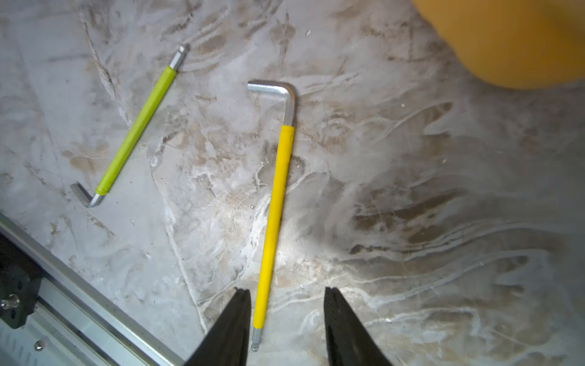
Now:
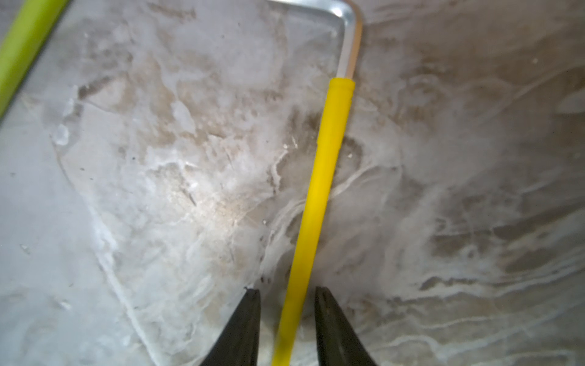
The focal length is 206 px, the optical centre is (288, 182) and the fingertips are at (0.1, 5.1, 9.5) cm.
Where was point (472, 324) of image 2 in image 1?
[391, 282]
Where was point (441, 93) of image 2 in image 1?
[347, 127]
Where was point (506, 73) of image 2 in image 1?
[386, 113]
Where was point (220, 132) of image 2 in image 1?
[228, 156]
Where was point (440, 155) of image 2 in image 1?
[351, 164]
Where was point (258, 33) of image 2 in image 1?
[246, 104]
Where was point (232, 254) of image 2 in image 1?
[234, 226]
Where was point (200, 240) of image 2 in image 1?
[217, 218]
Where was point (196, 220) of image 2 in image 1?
[215, 206]
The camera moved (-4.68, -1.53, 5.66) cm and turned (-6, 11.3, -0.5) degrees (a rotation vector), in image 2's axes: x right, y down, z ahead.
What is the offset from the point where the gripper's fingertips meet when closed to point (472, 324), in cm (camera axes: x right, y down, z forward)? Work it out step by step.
In image 1: (391, 282)
Lens distortion: small
Without the rotation = (391, 282) rotated by (6, -11.3, 0.5) degrees = (340, 251)
Parallax in x = 340 - 472 = -132 px
Pixels from centre = 340 - 288 = 52 px
Depth = (focal length · move right - pixels from centre · move ahead) / parallax = (206 · (-4.68) - 52 · 5.66) / (-132) = (-964.08 - 294.32) / (-132) = -1258.4 / (-132) = 9.5 cm
Right of the camera ≈ 8.6 cm
Down from the camera ≈ 6.2 cm
Offset = (right, down, depth) - fingertips = (8.6, 6.2, 9.5) - (0.1, 5.1, 9.5) = (8.5, 1.1, 0.0) cm
Would closing now pinch that exact spot? no
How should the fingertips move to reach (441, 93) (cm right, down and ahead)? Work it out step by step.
In image 1: (347, 127)
Lens distortion: small
Without the rotation = (347, 127) rotated by (6, -11.3, 0.5) degrees = (307, 106)
Parallax in x = 307 - 441 = -134 px
Pixels from centre = 307 - 288 = 19 px
Depth = (focal length · move right - pixels from centre · move ahead) / parallax = (206 · (-4.68) - 19 · 5.66) / (-134) = (-964.08 - 107.54) / (-134) = -1071.62 / (-134) = 8.0 cm
Right of the camera ≈ 6.0 cm
Down from the camera ≈ -3.2 cm
Offset = (right, down, depth) - fingertips = (6.0, -3.2, 8.0) - (0.1, 5.1, 9.5) = (5.9, -8.3, -1.5) cm
Would closing now pinch that exact spot? no
